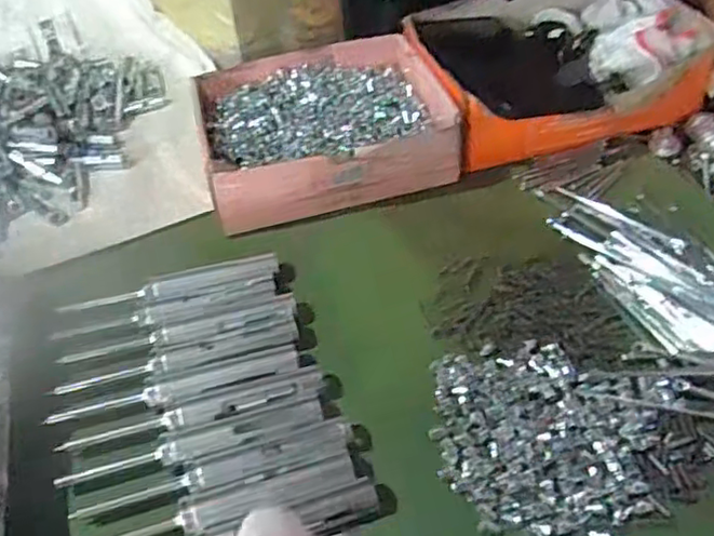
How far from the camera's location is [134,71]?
607 millimetres

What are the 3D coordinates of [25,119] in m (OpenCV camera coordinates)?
(-0.267, -0.120, 0.541)

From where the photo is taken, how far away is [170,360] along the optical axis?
1.298 ft

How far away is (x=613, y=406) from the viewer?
1.217 feet

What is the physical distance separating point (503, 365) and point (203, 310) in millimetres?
181

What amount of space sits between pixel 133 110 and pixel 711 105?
17.91 inches

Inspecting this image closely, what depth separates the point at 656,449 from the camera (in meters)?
0.35

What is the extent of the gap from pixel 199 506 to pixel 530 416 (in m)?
0.18

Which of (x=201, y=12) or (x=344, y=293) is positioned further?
(x=201, y=12)

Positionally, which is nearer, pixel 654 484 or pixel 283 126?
pixel 654 484

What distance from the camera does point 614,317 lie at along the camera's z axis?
1.356ft

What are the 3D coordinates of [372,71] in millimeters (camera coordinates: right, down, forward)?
(12, -156, 551)

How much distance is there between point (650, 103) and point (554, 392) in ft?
0.74

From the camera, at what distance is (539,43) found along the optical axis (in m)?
0.60

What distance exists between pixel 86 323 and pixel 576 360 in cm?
28.8

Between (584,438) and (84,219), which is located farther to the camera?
(84,219)

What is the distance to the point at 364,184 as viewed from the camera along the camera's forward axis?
47.3cm

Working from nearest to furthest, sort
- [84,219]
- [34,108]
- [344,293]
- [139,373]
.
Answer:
[139,373], [344,293], [84,219], [34,108]

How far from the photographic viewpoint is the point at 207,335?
0.41 metres

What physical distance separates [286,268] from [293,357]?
81 mm

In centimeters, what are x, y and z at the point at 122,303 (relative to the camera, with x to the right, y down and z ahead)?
(-14.7, 2.2, 42.4)

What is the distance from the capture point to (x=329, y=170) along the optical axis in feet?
1.50

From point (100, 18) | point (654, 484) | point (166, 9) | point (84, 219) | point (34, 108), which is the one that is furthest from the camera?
point (100, 18)
